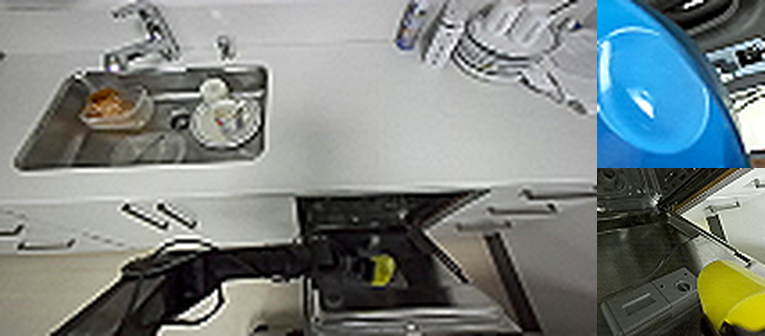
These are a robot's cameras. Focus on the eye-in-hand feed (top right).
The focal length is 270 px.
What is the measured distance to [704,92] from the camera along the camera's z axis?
0.173m

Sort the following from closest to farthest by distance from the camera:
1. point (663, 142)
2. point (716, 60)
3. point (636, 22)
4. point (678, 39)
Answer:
point (678, 39) → point (636, 22) → point (663, 142) → point (716, 60)

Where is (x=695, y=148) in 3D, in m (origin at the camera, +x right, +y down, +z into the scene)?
(0.010, 0.044, 0.183)

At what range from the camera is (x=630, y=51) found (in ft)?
0.608

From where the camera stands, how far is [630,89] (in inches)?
7.78

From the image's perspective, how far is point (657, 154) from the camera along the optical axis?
20.0 centimetres

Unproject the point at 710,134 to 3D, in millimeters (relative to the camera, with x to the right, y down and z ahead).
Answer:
(19, 32, 174)

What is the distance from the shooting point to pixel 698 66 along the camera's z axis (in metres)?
0.098

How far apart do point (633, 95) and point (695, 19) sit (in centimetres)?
27.7

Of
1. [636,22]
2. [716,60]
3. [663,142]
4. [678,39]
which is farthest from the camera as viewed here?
[716,60]

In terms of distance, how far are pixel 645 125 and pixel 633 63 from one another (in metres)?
0.047

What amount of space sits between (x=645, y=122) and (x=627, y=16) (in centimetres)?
7.9

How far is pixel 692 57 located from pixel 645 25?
0.081m

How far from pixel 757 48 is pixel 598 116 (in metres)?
0.277

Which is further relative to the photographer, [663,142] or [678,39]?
[663,142]

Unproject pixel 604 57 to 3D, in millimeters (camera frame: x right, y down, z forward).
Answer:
(-55, -20, 195)

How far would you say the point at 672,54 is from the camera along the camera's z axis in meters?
0.173

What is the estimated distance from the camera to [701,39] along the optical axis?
443 millimetres

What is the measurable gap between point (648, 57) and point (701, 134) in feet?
0.206

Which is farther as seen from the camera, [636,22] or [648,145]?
[648,145]

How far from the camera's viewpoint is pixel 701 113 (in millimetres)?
178

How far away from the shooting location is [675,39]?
9.8cm
